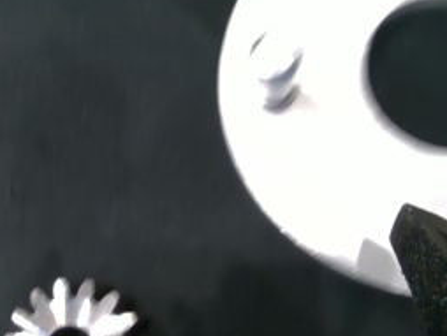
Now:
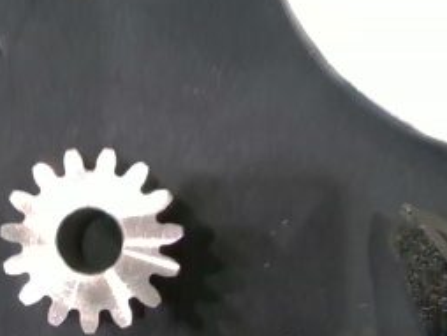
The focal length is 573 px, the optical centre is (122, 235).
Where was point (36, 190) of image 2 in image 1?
[32, 309]
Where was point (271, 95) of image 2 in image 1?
[225, 236]
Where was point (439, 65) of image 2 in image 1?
[356, 219]
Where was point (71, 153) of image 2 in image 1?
[60, 281]
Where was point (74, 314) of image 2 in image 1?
out of view
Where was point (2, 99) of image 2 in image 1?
[15, 231]
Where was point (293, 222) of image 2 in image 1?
out of view
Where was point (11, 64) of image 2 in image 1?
[23, 204]
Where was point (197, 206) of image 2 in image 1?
[165, 323]
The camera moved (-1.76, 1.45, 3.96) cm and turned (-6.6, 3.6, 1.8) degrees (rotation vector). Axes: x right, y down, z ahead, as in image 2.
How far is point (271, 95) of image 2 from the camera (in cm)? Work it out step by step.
In image 1: (225, 236)
Lens distortion: small
With the camera's turn undone = (225, 236) rotated by (6.6, -3.6, -1.8) degrees = (188, 167)
Disparity in x = 188 - 271 = -83 px
Pixels from centre = 188 - 122 = 66 px
Depth = (focal length * move right - pixels from centre * move ahead) / disparity = (573 * (-1.76) - 66 * 3.96) / (-83) = (-1008.48 - 261.36) / (-83) = -1269.84 / (-83) = 15.3 cm
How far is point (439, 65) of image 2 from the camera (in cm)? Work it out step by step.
In image 1: (356, 219)
Lens distortion: small
With the camera's turn undone = (356, 219) rotated by (6.6, -3.6, -1.8) degrees = (316, 147)
Disparity in x = 316 - 439 = -123 px
Pixels from centre = 316 - 122 = 194 px
Depth = (focal length * move right - pixels from centre * move ahead) / disparity = (573 * (-1.76) - 194 * 3.96) / (-123) = (-1008.48 - 768.24) / (-123) = -1776.72 / (-123) = 14.4 cm
